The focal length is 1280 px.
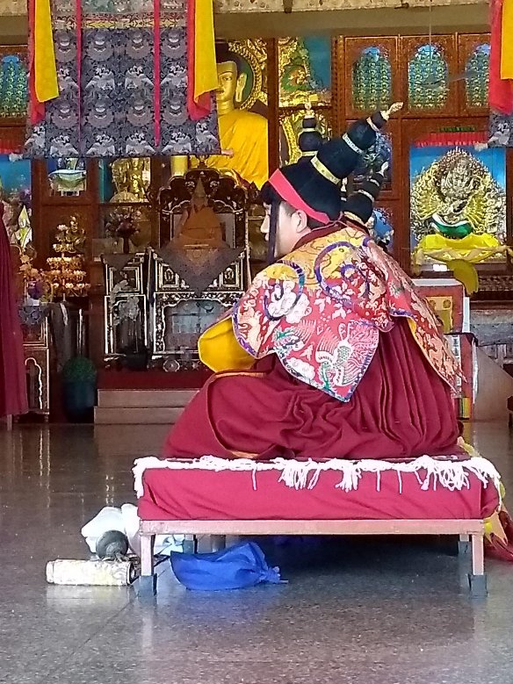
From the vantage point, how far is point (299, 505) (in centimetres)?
290

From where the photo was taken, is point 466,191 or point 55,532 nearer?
point 55,532

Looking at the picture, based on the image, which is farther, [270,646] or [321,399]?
[321,399]

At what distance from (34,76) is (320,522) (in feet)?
16.2

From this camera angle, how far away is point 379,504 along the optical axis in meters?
2.88

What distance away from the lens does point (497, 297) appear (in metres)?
11.1

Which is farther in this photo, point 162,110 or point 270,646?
point 162,110

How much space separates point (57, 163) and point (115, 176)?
534 millimetres

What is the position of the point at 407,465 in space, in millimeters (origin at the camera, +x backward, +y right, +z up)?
(-2888, 338, -278)

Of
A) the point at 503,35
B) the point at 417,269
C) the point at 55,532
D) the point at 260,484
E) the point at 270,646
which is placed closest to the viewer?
the point at 270,646

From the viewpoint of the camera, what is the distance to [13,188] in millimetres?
11486

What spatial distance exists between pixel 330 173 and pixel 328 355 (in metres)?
0.54

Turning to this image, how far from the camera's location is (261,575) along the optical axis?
304cm

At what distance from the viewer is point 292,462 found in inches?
115

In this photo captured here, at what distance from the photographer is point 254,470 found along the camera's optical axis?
2895 millimetres

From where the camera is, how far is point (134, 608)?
273cm

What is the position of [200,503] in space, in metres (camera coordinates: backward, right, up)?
(-2.89, -0.13, -0.37)

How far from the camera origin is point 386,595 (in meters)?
2.90

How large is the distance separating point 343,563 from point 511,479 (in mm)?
2205

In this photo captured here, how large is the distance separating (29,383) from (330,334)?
682cm

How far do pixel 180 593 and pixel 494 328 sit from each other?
820cm

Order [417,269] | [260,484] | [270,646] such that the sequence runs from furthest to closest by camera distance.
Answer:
[417,269]
[260,484]
[270,646]

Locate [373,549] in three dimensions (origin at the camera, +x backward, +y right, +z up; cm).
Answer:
(-359, 33, -58)
